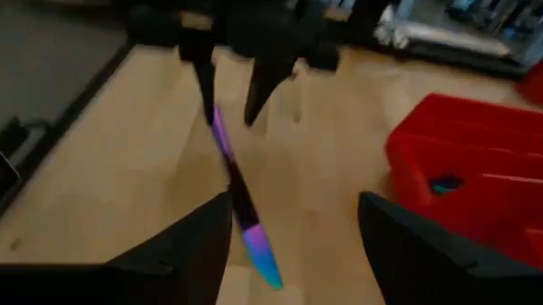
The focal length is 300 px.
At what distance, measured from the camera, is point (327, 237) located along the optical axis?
0.274 m

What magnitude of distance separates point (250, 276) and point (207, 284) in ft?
0.566

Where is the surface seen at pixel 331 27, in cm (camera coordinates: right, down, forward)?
(11.2, -23.5, 56.0)

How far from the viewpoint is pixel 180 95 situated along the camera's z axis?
374 millimetres

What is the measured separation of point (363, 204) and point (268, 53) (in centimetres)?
15.0

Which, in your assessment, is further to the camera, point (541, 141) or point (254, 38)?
point (541, 141)

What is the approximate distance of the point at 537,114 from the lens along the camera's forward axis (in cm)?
29.6

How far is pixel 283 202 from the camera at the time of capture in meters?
0.292

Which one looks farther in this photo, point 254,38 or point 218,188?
point 218,188

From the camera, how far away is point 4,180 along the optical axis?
8.87 inches

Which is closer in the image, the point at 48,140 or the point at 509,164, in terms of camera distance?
the point at 48,140

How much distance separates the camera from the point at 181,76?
40.2 cm

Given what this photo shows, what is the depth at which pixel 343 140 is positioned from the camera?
372mm

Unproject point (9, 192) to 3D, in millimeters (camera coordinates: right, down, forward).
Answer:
(-213, 32, 235)

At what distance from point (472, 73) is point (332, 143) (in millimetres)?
396

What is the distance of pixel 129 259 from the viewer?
59 millimetres

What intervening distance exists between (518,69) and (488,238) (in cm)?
46.7

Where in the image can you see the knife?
(239, 193)
